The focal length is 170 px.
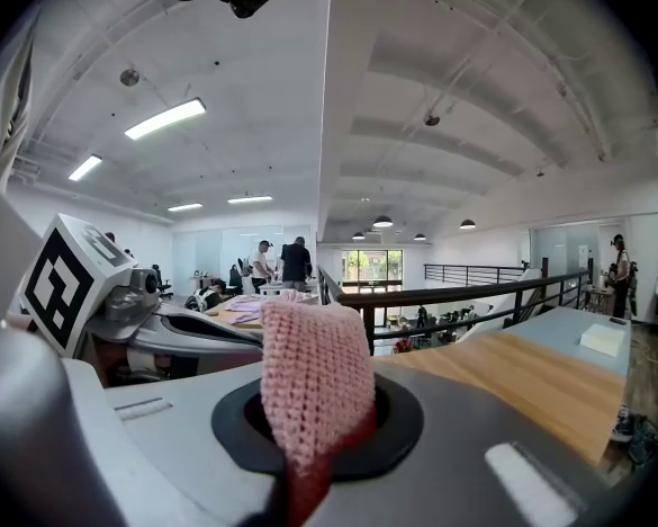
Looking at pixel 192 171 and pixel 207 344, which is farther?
pixel 192 171

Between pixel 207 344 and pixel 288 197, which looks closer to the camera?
pixel 207 344

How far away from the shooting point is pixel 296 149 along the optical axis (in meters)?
3.568

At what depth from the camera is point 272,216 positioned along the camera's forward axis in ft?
17.278

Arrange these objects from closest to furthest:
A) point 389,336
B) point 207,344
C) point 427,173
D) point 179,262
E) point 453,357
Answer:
point 207,344 < point 453,357 < point 389,336 < point 427,173 < point 179,262

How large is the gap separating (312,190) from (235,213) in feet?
8.744

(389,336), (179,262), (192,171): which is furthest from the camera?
(179,262)

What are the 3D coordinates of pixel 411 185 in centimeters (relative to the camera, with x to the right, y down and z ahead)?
(259.0, -245.5, 481.6)

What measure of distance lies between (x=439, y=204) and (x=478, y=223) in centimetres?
165.8

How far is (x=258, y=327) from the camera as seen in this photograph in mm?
1116

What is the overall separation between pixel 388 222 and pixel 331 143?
136.65 inches

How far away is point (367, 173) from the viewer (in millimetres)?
4422

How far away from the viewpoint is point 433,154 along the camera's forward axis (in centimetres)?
345.8

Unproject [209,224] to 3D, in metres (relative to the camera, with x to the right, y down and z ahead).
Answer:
(-4.127, -1.365, 5.084)

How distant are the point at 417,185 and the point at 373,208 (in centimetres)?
195.1

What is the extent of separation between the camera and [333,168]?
5.704 ft

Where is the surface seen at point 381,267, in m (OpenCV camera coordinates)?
(2.428, 0.180, 7.639)

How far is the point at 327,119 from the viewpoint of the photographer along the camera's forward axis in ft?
3.331

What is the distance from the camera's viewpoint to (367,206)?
619.5cm

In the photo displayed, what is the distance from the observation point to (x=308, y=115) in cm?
259.6

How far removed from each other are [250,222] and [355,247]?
4452 mm

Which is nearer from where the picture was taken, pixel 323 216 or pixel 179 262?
pixel 323 216

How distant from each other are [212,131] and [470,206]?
26.509 ft
